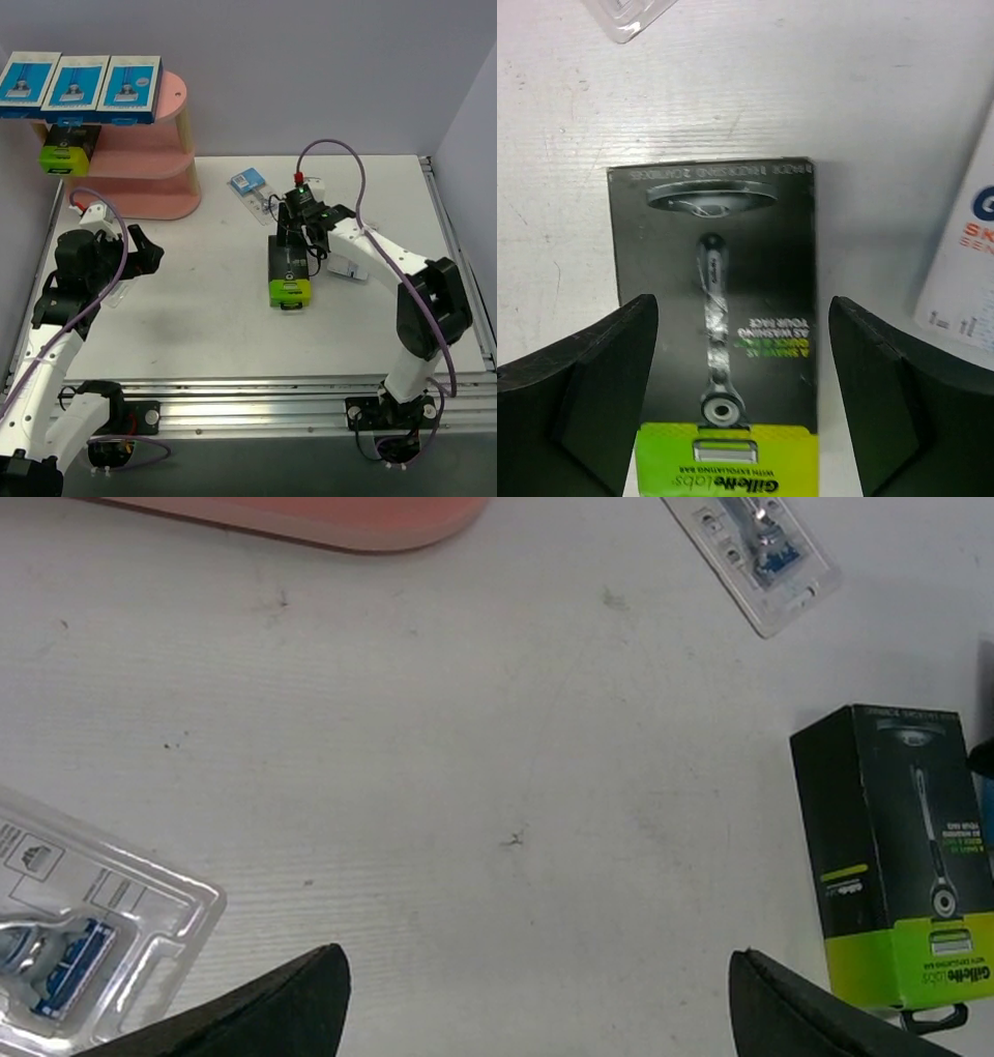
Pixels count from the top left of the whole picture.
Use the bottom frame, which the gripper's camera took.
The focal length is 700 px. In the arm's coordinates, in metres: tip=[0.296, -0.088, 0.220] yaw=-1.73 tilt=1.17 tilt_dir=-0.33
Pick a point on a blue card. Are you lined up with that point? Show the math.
Blue card: pixel (748, 526)
Going straight down, the gripper lands at: (391, 1013)
Offset right in the image: about 0.217 m
Offset up in the image: about 0.342 m
Image right, in the arm's axes = (cos(yaw), sin(yaw)) = (cos(-1.73), sin(-1.73)) = (-0.159, -0.987)
Image up, in the arm's axes = (-sin(yaw), cos(yaw)) = (0.987, -0.159)
Move = offset right * image right + offset up * image up = 0.217 * (-0.159, -0.987) + 0.342 * (0.987, -0.159) = (0.303, -0.269) m
Goal = tip + move = (0.296, -0.088) + (0.303, -0.269) = (0.599, -0.357) m
Distance to move = sqrt(0.303^2 + (-0.269)^2) = 0.405 m
Lined up (within 0.02 m)? 0.405 >= 0.02, so no
